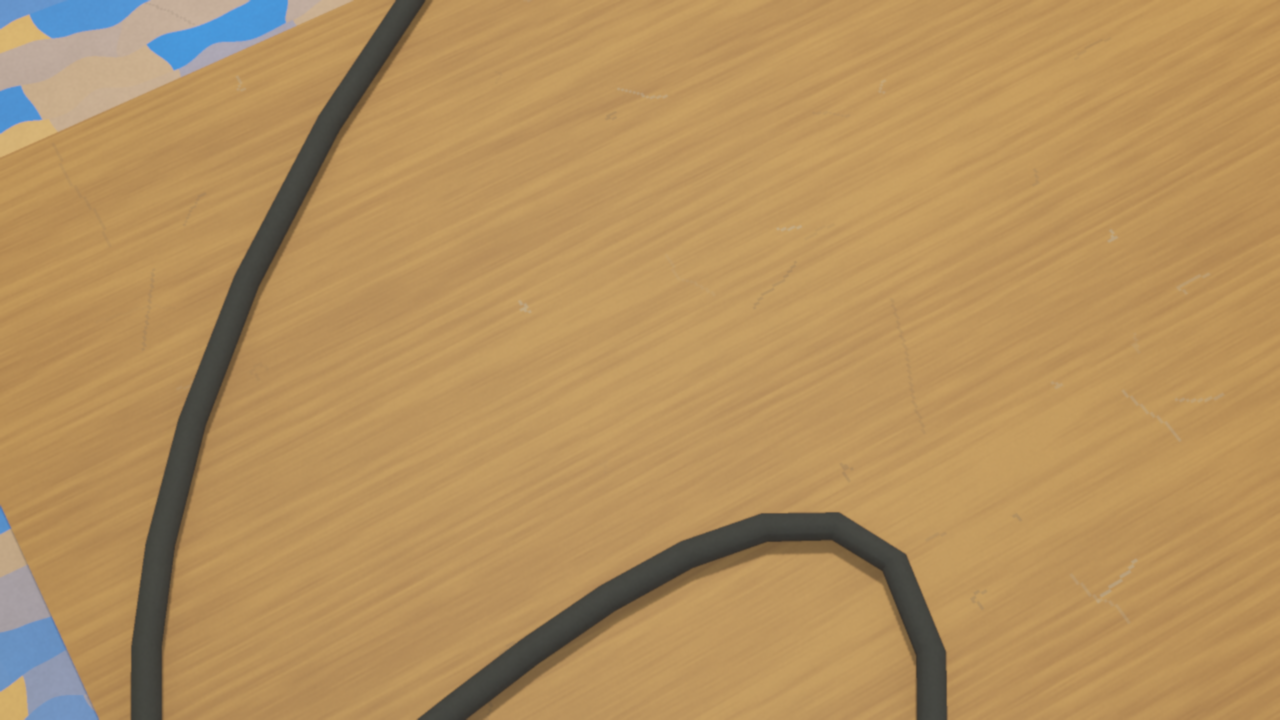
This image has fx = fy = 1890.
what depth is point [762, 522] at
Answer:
320 millimetres
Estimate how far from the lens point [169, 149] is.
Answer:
360 millimetres
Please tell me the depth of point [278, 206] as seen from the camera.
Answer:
349 millimetres
